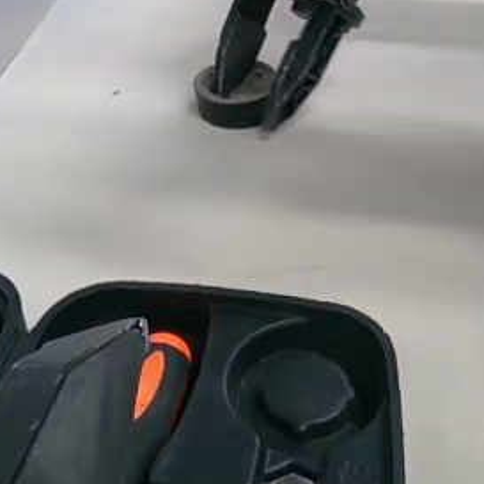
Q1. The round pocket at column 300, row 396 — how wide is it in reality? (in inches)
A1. 2.2

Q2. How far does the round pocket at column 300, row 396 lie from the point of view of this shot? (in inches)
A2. 9.9

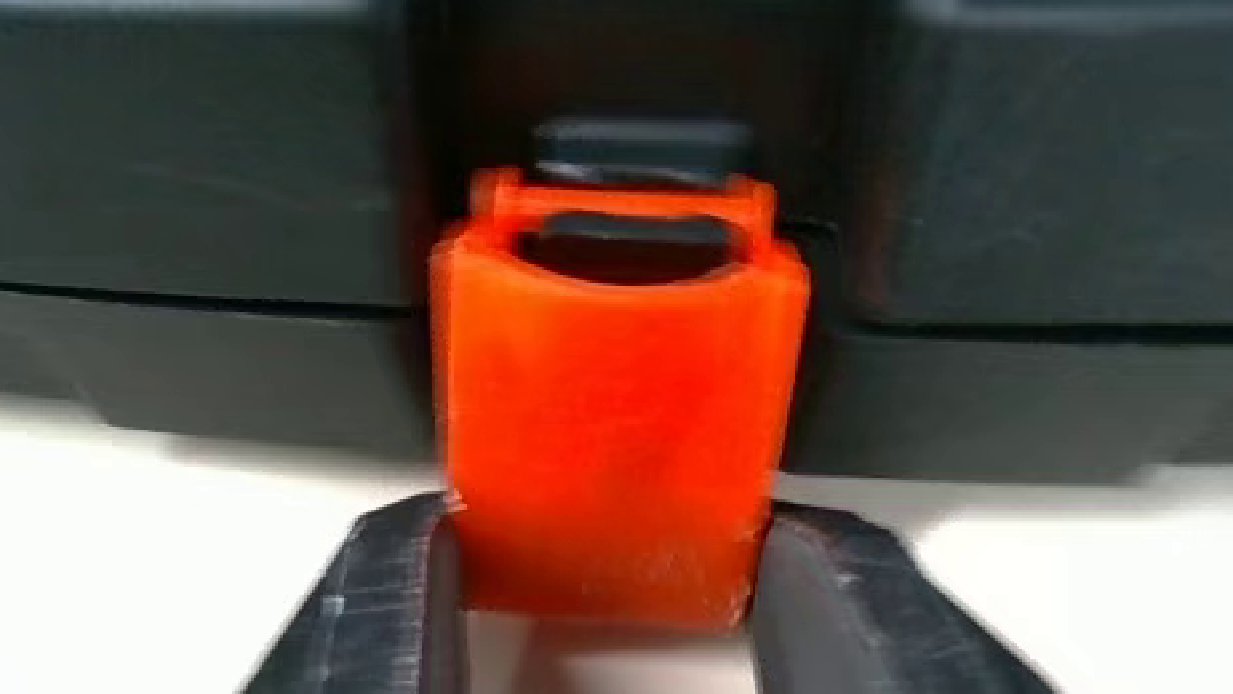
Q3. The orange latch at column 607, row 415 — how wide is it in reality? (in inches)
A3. 1.1

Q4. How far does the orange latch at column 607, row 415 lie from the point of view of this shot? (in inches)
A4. 3.3

